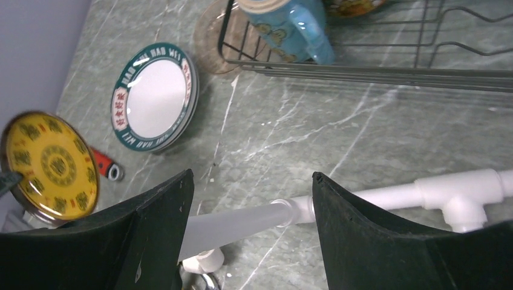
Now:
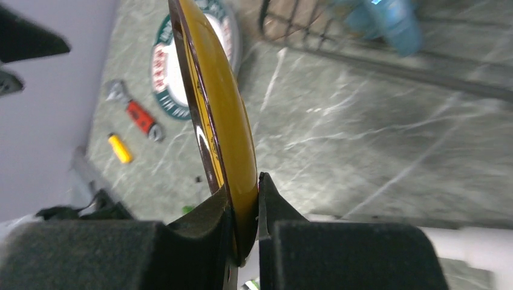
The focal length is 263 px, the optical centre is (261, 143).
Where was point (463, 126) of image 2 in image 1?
[376, 114]
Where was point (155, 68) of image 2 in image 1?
[116, 109]
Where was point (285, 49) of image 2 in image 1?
[237, 80]
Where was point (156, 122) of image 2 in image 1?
[115, 162]
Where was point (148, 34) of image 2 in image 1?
[106, 84]
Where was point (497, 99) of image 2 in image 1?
[393, 92]
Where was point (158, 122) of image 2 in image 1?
[117, 162]
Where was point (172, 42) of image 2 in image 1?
[131, 87]
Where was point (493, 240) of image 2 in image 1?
[412, 186]
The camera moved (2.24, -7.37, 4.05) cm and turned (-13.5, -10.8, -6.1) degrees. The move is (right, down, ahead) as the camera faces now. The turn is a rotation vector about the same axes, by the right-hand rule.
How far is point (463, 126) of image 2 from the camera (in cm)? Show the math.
Same point in image 1: (376, 114)
Lens distortion: small
Without the rotation = (376, 114) rotated by (13.5, 10.8, 6.1) degrees = (457, 59)
Disparity in y = 59 - 126 = -67 px
Pixels from centre = 59 - 143 = -84 px
Depth = (focal length * move down - pixels from centre * move ahead) / disparity = (263 * (-7.37) - (-84) * 4.05) / (-67) = (-1938.31 - (-340.2)) / (-67) = -1598.11 / (-67) = 23.9 cm
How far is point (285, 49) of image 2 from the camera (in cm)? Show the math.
Same point in image 1: (237, 80)
Lens distortion: small
Without the rotation = (237, 80) rotated by (13.5, 10.8, 6.1) degrees = (298, 9)
Disparity in y = 9 - 49 = -40 px
Pixels from centre = 9 - 143 = -134 px
Depth = (focal length * move down - pixels from centre * move ahead) / disparity = (263 * (-7.37) - (-134) * 4.05) / (-40) = (-1938.31 - (-542.7)) / (-40) = -1395.61 / (-40) = 34.9 cm
